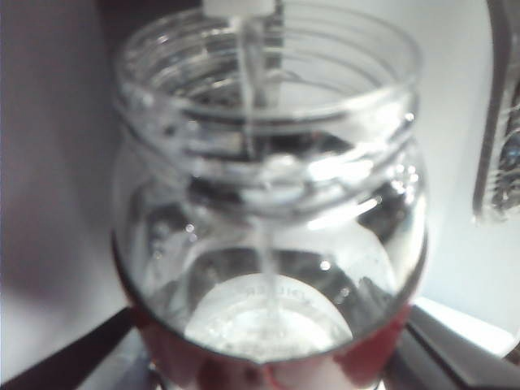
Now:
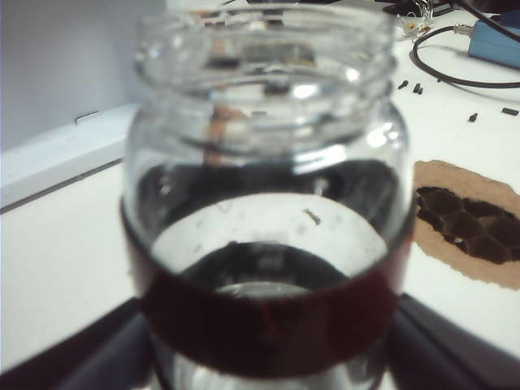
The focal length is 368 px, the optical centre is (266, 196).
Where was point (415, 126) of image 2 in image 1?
out of view
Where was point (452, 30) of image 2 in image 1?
out of view
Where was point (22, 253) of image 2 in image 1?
out of view
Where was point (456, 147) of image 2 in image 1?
out of view
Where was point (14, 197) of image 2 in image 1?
out of view
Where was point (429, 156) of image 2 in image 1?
out of view
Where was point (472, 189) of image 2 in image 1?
out of view
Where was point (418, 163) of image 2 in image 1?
out of view
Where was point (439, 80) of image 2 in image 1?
out of view
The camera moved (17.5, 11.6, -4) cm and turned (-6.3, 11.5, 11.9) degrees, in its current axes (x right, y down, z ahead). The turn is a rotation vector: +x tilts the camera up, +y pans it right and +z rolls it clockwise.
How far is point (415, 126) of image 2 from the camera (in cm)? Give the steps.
Match in image 1: out of view, so can't triangulate
Depth by eye ≈ 29.8 cm
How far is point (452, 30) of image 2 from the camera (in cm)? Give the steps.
Match in image 1: out of view, so can't triangulate
Depth by eye ≈ 45.2 cm
